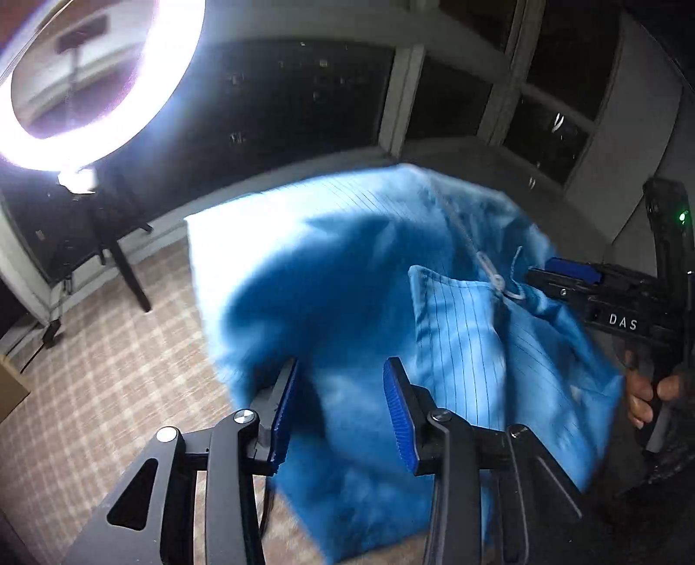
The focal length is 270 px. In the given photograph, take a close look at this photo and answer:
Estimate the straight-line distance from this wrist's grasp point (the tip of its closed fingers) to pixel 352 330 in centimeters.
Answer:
1.6

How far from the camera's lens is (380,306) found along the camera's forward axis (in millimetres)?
141

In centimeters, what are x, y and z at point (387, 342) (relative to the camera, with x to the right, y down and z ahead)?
(2.2, 2.6, 13.5)

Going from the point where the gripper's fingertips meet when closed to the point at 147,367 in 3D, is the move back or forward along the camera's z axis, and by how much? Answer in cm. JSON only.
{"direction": "forward", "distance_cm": 12.9}

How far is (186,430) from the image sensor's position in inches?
8.96

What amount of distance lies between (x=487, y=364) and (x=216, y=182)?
1.701 ft

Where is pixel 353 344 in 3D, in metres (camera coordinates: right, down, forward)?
(0.005, 0.026, 0.132)

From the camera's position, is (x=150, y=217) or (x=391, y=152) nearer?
(x=150, y=217)

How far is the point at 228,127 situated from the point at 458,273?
1.470 ft

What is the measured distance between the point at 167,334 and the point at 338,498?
304 mm

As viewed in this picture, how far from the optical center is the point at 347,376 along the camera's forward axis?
0.125 metres

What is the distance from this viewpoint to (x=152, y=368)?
26.1 cm

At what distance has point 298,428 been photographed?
0.109m

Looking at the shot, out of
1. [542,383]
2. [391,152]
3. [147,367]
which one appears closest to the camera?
[542,383]

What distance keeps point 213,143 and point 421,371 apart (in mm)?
479

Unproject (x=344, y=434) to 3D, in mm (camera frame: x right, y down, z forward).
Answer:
(0, 65, 110)

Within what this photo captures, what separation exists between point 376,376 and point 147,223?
488 millimetres

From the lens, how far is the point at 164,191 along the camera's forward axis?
0.370 meters

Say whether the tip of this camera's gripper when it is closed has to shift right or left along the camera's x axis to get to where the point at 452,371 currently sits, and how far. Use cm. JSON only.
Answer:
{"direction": "right", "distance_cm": 5.3}

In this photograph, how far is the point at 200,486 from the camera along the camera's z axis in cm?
19.2

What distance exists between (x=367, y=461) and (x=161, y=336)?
31.2 cm

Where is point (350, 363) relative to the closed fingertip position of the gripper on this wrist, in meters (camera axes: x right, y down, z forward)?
(0.003, 0.000, -0.003)

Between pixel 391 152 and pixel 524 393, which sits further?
pixel 391 152

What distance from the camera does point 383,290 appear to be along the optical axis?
14.3cm

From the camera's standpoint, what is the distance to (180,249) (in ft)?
1.256

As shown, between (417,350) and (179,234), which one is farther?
(179,234)

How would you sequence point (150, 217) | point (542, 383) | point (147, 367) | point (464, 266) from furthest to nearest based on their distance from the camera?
point (150, 217) → point (147, 367) → point (464, 266) → point (542, 383)
